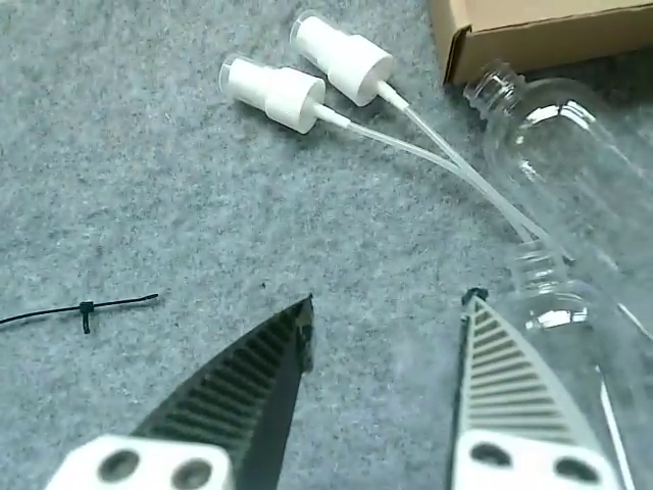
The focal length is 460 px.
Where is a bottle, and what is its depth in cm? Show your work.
Position in the image: (558, 160)
Opposite edges: (542, 227), (641, 139)
Span in pixels = √((641 - 542)² + (227 - 139)²) = 132 px
True span ≈ 5.0 cm
Depth = focal length × true span / span in pixels = 460 × 5.0 / 132 = 17.4 cm
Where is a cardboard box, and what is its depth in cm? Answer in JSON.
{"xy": [532, 35], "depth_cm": 15.6}
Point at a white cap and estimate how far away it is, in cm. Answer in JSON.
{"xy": [289, 94], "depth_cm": 18.3}
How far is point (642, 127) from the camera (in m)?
0.178
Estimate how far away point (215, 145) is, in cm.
20.7
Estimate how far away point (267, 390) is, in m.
0.099
